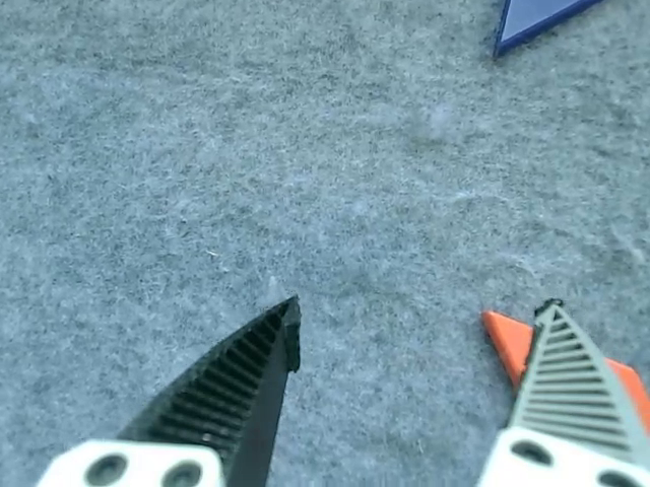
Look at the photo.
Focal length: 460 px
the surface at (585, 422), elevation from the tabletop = 8.2 cm.
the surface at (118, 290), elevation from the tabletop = 0.0 cm.
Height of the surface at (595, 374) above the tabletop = 7.3 cm.
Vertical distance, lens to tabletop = 16.7 cm.
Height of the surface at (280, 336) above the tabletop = 5.1 cm.
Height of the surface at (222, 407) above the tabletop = 7.4 cm.
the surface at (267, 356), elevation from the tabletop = 5.9 cm.
